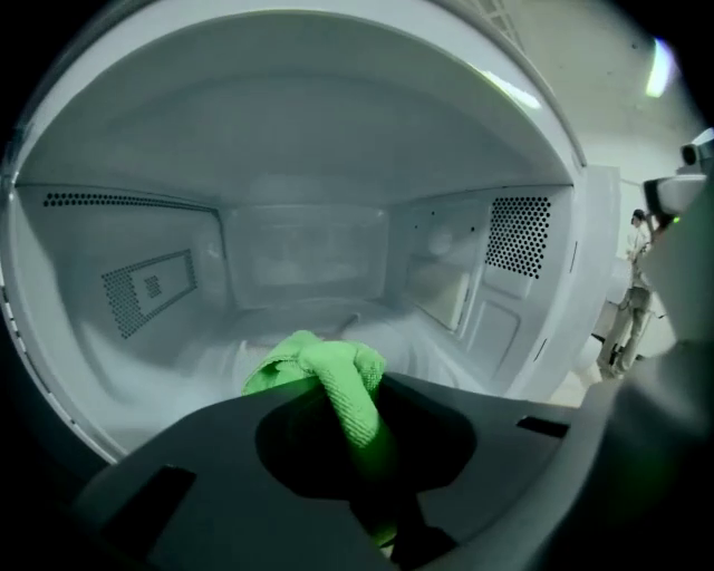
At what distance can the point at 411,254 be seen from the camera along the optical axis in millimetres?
237

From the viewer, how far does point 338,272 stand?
301 mm

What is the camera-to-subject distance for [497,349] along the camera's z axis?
115 millimetres

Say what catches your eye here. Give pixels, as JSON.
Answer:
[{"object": "green cloth", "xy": [329, 367]}]

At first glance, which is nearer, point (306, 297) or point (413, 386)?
point (413, 386)

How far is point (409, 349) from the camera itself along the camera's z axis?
18.8 centimetres

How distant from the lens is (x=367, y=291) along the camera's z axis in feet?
1.064

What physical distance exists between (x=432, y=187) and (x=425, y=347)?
0.591 ft

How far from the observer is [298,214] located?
24.8 centimetres

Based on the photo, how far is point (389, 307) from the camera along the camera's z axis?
0.290 m

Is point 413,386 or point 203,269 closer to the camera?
point 413,386

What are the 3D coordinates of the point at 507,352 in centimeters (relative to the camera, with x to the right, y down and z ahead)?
(12.2, 5.5, 10.6)

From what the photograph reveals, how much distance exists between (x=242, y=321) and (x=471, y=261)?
0.987 feet

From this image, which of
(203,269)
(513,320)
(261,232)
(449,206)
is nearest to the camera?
(513,320)

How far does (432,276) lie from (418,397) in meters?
0.159

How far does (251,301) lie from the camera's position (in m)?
0.262

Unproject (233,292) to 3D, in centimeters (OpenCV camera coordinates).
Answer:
(-20.8, 1.2, 24.4)

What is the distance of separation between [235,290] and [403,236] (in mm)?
289
